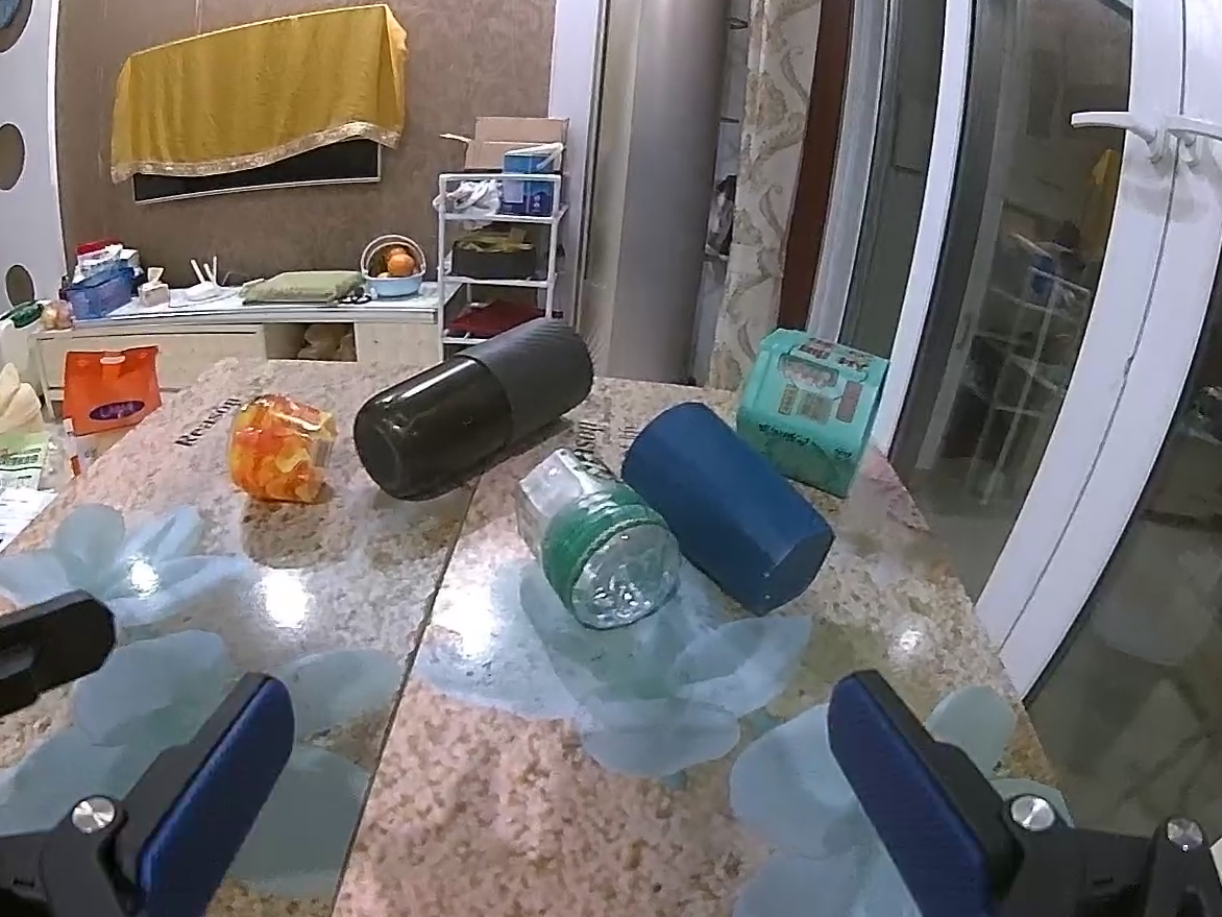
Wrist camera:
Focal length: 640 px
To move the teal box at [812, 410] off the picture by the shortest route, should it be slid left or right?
Right.
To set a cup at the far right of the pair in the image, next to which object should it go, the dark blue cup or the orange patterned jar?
The dark blue cup.
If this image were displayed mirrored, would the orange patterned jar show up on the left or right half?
Right.
